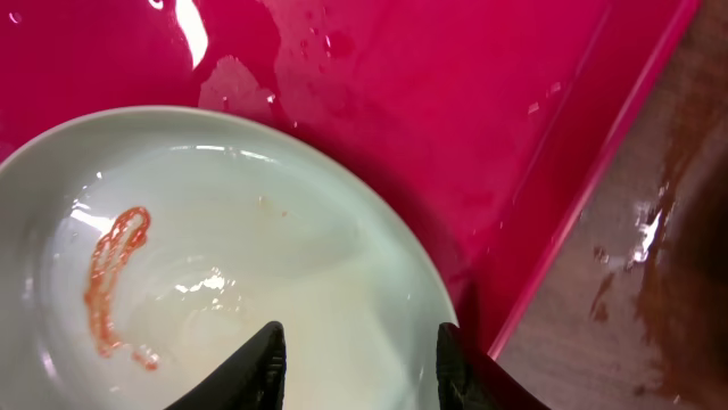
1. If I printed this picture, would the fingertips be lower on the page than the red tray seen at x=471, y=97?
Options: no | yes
yes
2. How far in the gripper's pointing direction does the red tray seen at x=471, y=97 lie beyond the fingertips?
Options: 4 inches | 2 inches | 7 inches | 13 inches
2 inches
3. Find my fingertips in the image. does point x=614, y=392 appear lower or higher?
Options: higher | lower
lower
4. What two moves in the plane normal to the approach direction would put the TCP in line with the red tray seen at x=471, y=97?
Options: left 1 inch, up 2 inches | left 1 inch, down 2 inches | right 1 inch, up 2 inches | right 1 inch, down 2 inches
right 1 inch, up 2 inches
